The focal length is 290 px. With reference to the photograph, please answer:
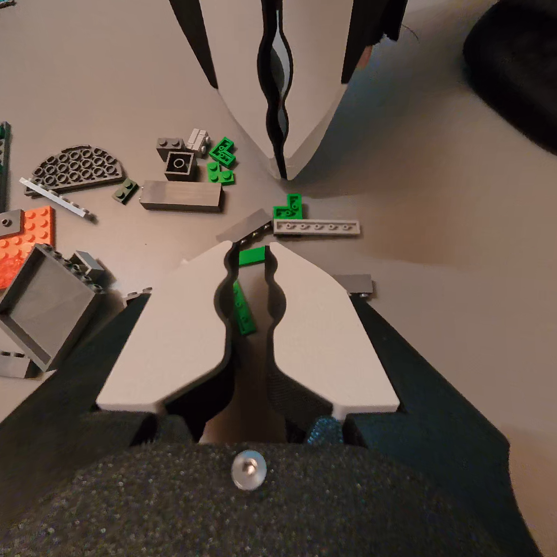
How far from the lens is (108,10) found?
0.746ft

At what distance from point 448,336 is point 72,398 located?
16.2 cm

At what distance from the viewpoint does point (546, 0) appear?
0.577ft

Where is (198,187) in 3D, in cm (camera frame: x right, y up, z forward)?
(-5.0, 5.6, 17.3)

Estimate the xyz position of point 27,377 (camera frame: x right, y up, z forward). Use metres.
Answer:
(-0.130, -0.051, 0.142)

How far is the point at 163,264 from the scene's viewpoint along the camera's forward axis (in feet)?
0.546

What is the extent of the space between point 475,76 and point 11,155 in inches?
12.50

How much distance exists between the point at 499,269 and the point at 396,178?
0.074 metres

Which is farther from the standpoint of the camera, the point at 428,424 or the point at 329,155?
the point at 329,155

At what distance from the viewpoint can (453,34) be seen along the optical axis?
0.219m

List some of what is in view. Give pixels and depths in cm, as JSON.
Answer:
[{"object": "bench", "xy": [435, 276], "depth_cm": 16.7}, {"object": "half-round plate", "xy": [78, 166], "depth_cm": 17.9}, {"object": "long grey block", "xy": [182, 197], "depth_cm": 17.0}, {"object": "flat green tile", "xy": [252, 255], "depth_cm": 16.6}, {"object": "thin grey strip", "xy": [317, 227], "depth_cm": 17.1}, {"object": "thin green strip", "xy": [243, 307], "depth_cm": 15.8}]

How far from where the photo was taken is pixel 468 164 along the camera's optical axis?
0.187m

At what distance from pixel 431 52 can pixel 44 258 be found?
0.290 m

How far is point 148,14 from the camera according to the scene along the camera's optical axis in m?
0.226

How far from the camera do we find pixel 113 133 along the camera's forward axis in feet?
0.630

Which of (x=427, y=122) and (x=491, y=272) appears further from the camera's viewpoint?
(x=427, y=122)

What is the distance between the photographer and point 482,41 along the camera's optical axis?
196 mm

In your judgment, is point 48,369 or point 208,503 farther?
point 48,369
